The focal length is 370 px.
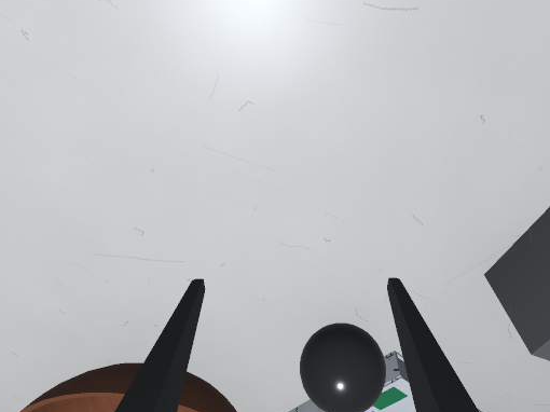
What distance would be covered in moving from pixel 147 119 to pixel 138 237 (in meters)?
0.06

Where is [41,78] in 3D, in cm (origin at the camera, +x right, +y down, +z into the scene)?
(-8.3, -4.5, 13.8)

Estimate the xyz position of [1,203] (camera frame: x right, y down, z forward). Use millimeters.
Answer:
(-118, -1, 169)

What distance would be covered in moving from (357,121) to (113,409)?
0.24m

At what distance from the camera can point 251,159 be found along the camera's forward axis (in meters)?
0.15

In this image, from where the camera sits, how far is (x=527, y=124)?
0.13 meters

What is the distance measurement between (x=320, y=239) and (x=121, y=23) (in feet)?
0.37

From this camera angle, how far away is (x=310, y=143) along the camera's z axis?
14.3 cm

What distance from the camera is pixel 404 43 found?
4.78 inches

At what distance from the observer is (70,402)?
0.23 meters

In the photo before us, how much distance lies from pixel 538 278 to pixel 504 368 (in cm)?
9.8

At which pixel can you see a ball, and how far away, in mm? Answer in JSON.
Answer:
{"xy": [342, 370], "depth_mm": 163}

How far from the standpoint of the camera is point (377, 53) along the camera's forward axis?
0.406ft

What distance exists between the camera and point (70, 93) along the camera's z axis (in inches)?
5.51

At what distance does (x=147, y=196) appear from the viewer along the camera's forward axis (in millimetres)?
162
